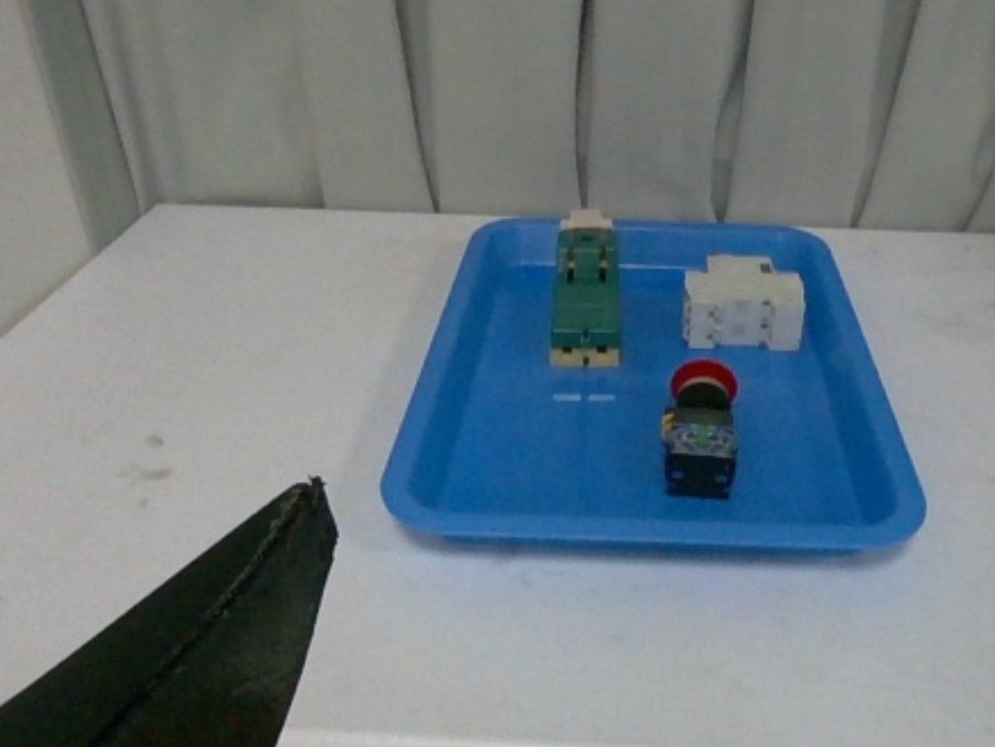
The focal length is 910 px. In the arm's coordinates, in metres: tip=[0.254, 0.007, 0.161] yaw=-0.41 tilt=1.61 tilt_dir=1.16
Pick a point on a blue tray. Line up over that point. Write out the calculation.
Blue tray: at (517, 447)
Spot straight below the gripper: below the picture
Gap right in the picture ≈ -0.051 m
Gap up in the picture ≈ 0.329 m
Picture right, in the arm's axes = (cos(yaw), sin(yaw)) = (cos(-0.41), sin(-0.41)) = (0.917, -0.399)
Picture up, in the arm's axes = (-sin(yaw), cos(yaw)) = (0.399, 0.917)
Move = gap right × picture right + gap up × picture up = -0.051 × (0.917, -0.399) + 0.329 × (0.399, 0.917) = (0.085, 0.322) m
Goal = tip + move = (0.254, 0.007) + (0.085, 0.322) = (0.339, 0.329) m
Distance to move = √(0.085² + 0.322²) = 0.333 m
Lined up to begin with (within 0.02 m)? 0.333 ≥ 0.02, so no
